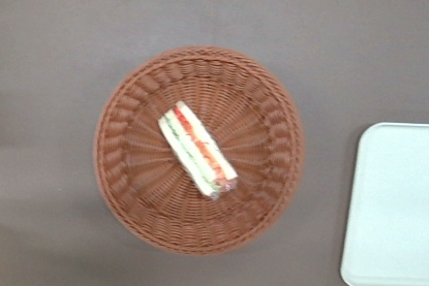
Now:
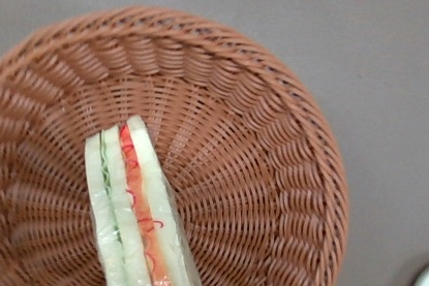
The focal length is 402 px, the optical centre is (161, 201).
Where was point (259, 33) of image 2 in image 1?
[228, 40]
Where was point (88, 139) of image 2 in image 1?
[159, 120]
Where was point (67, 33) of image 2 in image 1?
[139, 73]
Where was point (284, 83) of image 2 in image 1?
[245, 62]
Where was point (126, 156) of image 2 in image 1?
[181, 120]
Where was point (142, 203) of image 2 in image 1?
[195, 138]
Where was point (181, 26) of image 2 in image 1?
[189, 52]
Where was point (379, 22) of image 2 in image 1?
[287, 14]
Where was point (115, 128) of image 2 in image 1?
[170, 110]
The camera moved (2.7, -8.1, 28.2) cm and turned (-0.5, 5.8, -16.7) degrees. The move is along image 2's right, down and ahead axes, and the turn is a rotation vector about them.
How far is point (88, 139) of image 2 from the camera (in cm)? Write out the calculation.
Same point in image 1: (159, 120)
Lens distortion: small
Corrected for the turn = (159, 120) rotated by (0.5, -5.8, 16.7) degrees = (143, 113)
Shift in x = 143 - 88 = 55 px
Pixels from centre = 143 - 161 = -18 px
Depth = (focal length * move right - pixels from centre * move ahead) / shift = (402 * 2.7 - (-18) * 28.2) / 55 = (1085.4 - (-507.6)) / 55 = 1593 / 55 = 29.0 cm
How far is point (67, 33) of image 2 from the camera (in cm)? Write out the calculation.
Same point in image 1: (139, 73)
Lens distortion: small
Corrected for the turn = (139, 73) rotated by (0.5, -5.8, 16.7) degrees = (137, 62)
Shift in x = 137 - 67 = 70 px
Pixels from centre = 137 - 161 = -24 px
Depth = (focal length * move right - pixels from centre * move ahead) / shift = (402 * 2.7 - (-24) * 28.2) / 70 = (1085.4 - (-676.8)) / 70 = 1762.2 / 70 = 25.2 cm
